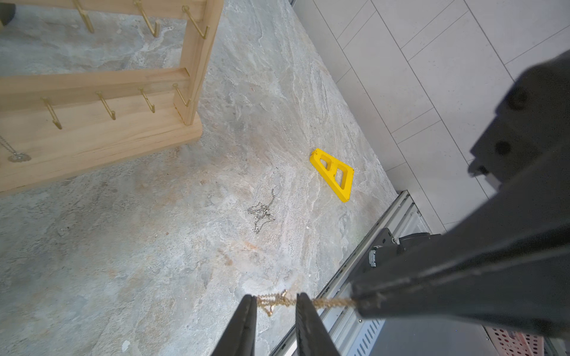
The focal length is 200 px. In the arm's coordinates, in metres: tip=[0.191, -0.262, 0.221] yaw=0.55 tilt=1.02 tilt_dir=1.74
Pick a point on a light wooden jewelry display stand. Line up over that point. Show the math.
Light wooden jewelry display stand: at (92, 132)
Spot straight below the gripper: (193, 292)
Gap right in the picture ≈ -0.151 m
Gap up in the picture ≈ 0.169 m
Picture right, in the arm's axes = (cos(yaw), sin(yaw)) = (cos(0.55), sin(0.55)) = (0.853, 0.523)
Picture up, in the arm's axes = (-sin(yaw), cos(yaw)) = (-0.523, 0.853)
Move = gap right × picture right + gap up × picture up = -0.151 × (0.853, 0.523) + 0.169 × (-0.523, 0.853) = (-0.217, 0.065) m
New position = tip + move = (0.191, -0.262) + (-0.217, 0.065) = (-0.026, -0.197) m
Length of the move = √((-0.217)² + 0.065²) = 0.227 m
Already lined up (within 0.02 m)? 0.227 ≥ 0.02, so no
